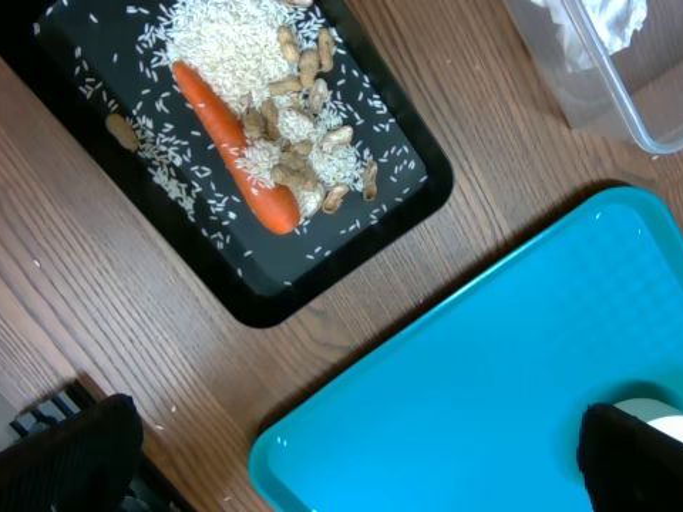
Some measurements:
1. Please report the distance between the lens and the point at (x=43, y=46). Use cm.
31.7 centimetres
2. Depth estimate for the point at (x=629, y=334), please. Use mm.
394 millimetres
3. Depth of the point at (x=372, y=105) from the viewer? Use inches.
13.2 inches
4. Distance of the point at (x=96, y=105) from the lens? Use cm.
32.8 centimetres
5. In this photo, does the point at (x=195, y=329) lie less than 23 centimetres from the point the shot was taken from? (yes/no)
No
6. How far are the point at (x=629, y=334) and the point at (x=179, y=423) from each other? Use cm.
39.9 centimetres
